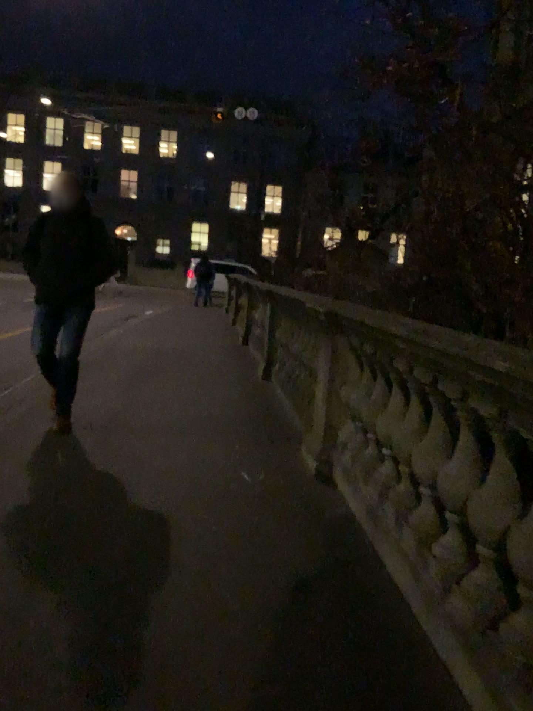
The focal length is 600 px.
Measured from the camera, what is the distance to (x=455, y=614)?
196 centimetres

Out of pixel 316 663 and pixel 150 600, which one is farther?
pixel 150 600

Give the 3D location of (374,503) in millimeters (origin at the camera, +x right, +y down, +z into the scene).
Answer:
(546, 773, 2973)

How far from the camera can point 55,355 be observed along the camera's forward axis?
4.37 m

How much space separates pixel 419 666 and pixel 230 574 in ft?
2.73

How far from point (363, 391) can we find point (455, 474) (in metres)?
1.29

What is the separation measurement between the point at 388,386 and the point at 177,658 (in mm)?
1747

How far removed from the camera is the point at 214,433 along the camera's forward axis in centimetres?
452

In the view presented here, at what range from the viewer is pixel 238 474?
3652mm

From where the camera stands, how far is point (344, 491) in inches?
128

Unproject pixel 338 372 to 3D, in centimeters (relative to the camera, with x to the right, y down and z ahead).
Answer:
(48, 16, 387)

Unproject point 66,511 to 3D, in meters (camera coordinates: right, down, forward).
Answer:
(-1.00, 0.82, 3.00)

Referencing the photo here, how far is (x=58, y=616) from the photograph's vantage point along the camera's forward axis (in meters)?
2.13

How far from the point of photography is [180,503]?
3182mm

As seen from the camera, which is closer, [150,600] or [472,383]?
[472,383]

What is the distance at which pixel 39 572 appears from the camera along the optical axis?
241 centimetres

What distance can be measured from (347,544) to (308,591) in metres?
0.49

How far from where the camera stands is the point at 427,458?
248cm

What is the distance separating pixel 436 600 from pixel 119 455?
2353 millimetres

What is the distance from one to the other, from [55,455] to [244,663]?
2.30 metres
